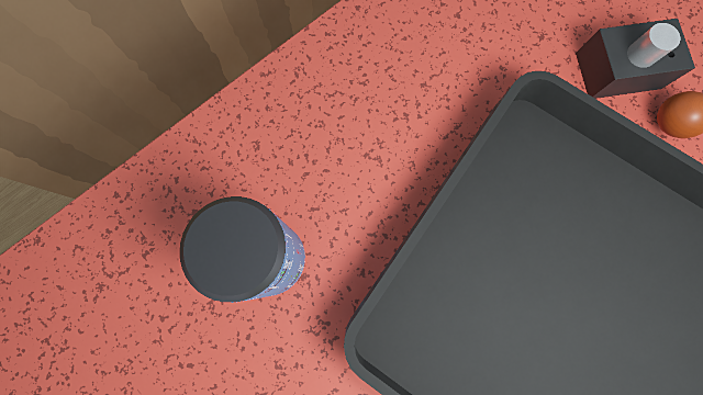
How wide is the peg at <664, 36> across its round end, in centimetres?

2.5 centimetres

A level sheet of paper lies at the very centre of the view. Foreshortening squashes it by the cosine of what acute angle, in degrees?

12 deg

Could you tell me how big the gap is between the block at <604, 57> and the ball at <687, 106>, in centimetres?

1.5 centimetres

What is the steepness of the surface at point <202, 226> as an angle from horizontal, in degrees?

0 deg

